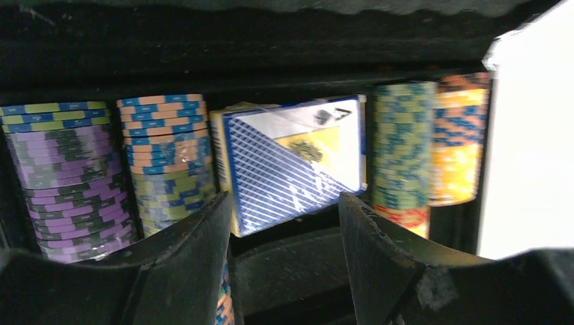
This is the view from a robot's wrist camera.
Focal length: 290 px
> What's the left-right separation from the fingertips to the card deck near (290, 162)?
right 0.003 m
> Given the gripper's current pointing direction, how far ahead of the fingertips is the card deck near (290, 162)?
0.027 m
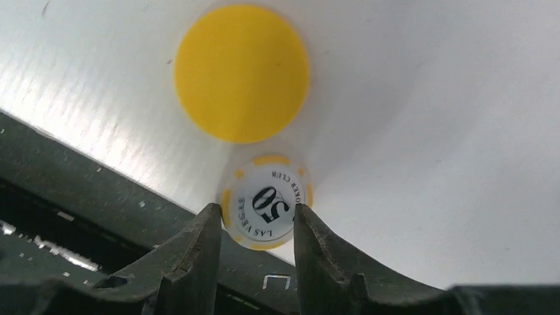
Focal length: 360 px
> What's the left-right separation from the fingertips to the dark rail near (28, 194)?
left 0.102 m
> Given the gripper's current pointing direction, how far ahead of the fingertips is the dark rail near (28, 194)?
0.011 m
